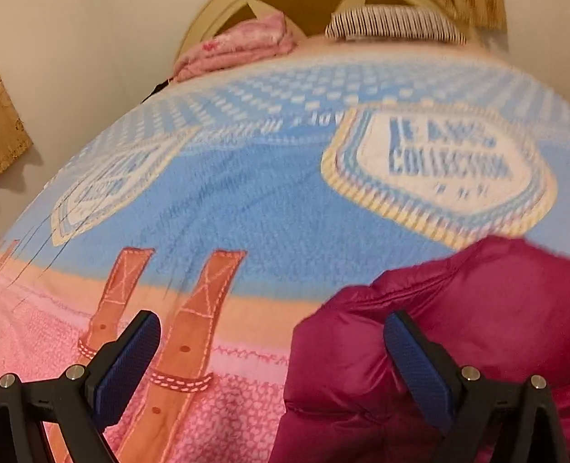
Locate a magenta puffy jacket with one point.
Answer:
(473, 329)

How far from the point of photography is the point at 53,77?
106.3 cm

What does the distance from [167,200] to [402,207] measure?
27.3cm

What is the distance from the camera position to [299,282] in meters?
0.213

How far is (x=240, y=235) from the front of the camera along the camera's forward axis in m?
0.262

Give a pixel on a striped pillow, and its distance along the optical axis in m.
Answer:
(395, 27), 0.868 m

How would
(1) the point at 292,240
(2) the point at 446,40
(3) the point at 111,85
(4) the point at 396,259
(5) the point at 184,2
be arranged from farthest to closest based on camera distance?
1. (3) the point at 111,85
2. (5) the point at 184,2
3. (2) the point at 446,40
4. (1) the point at 292,240
5. (4) the point at 396,259

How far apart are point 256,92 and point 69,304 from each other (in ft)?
1.900

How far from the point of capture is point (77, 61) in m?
1.202

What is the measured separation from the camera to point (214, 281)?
22.8 centimetres

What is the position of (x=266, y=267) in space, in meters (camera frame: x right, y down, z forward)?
(-0.015, 0.030, 0.229)

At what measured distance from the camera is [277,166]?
13.13 inches

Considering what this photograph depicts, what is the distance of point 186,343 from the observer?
0.188m

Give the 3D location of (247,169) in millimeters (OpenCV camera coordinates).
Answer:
(-46, -76, 341)

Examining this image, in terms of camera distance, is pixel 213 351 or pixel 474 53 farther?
pixel 474 53

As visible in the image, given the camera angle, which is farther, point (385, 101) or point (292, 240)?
point (385, 101)

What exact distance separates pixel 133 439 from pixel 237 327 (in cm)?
11.6

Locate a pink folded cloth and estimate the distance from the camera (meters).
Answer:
[241,45], 0.980 meters

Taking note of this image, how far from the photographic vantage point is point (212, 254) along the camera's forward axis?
0.251m

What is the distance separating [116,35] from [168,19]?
497mm
